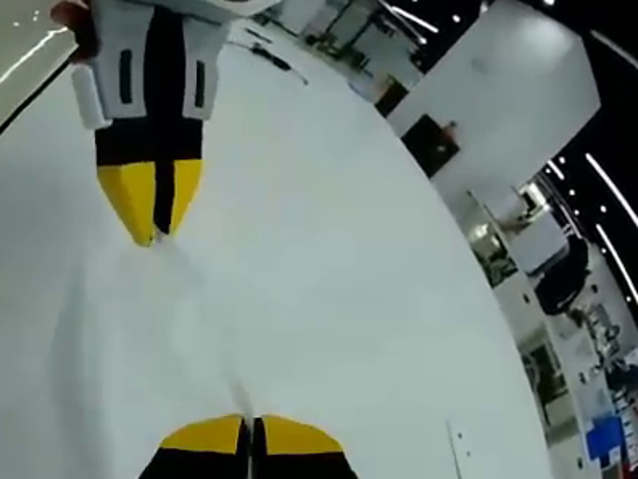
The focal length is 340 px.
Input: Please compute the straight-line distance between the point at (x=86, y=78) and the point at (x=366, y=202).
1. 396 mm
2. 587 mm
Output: 2
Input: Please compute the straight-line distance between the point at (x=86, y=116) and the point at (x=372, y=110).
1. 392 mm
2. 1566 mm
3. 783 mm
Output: 2
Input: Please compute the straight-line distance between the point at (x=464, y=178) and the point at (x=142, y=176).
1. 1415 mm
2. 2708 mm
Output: 2
